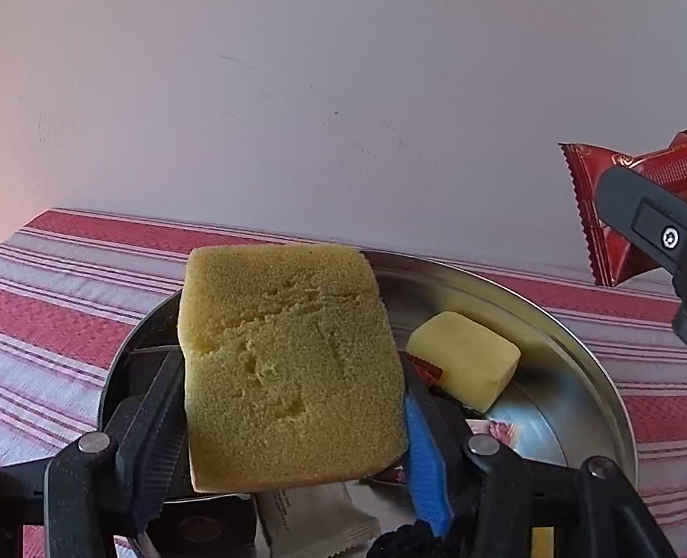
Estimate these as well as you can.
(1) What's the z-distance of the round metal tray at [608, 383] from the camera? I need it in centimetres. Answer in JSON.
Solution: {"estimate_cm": 20.5}
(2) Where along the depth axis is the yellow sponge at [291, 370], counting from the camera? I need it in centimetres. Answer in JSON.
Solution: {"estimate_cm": 9.6}
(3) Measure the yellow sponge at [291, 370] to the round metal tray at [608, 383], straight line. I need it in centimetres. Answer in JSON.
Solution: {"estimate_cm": 20.1}
